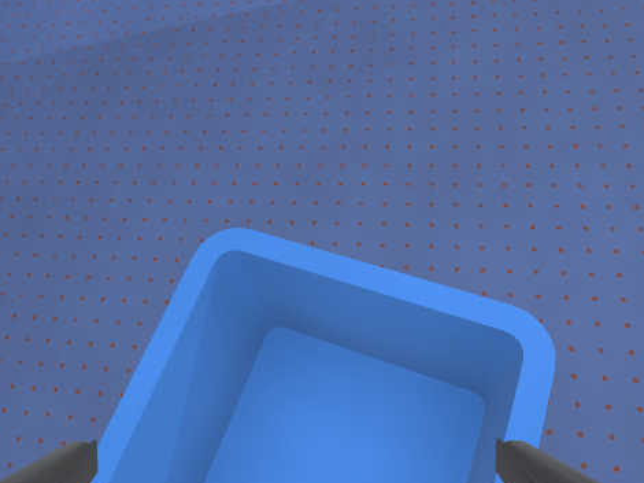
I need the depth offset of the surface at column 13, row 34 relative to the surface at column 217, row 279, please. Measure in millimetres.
Roughly 178 millimetres.
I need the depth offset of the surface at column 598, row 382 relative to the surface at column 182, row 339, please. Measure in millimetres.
Roughly 54 millimetres.
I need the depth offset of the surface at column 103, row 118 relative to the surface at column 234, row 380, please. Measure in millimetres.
Roughly 94 millimetres.
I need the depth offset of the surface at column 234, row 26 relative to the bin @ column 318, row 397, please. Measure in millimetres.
Roughly 106 millimetres.
